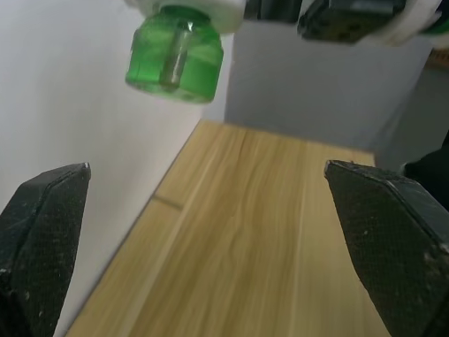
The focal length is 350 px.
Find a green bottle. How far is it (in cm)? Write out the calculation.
Location: (177, 52)
Endpoints: (167, 97), (186, 8)
Size in the image = √((186 - 167)² + (97 - 8)²) = 91 px
Actual size ≈ 3.4 cm
Depth = focal length × actual size / size in the image = 350 × 3.4 / 91 = 13.1 cm
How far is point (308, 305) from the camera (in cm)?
33.8
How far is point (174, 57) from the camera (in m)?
0.130
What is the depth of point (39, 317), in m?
0.066
